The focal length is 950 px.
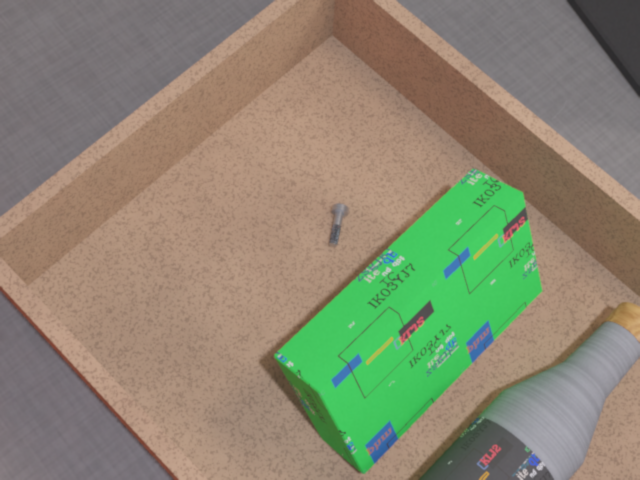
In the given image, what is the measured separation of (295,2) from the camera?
61.0 centimetres

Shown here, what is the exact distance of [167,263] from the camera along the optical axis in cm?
61.4

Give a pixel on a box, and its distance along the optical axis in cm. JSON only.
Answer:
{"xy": [414, 319], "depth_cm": 51.5}

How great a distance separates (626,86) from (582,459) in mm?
286

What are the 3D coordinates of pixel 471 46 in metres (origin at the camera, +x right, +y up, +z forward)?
(0.110, 0.140, 0.690)

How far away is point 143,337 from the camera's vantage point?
595 millimetres

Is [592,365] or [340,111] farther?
[340,111]

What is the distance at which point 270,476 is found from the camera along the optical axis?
564 mm

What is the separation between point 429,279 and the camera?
51.1 cm

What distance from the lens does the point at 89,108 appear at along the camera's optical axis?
66.1 cm

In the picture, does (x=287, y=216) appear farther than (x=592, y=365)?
Yes

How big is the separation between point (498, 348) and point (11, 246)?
0.30 metres

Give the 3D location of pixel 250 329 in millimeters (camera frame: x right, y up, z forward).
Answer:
(-44, -56, 599)

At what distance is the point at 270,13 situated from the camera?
1.987 feet

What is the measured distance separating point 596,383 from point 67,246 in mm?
335

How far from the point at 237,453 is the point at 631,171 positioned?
0.33m

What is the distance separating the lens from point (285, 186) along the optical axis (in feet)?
2.09

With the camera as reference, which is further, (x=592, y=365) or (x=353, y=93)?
(x=353, y=93)
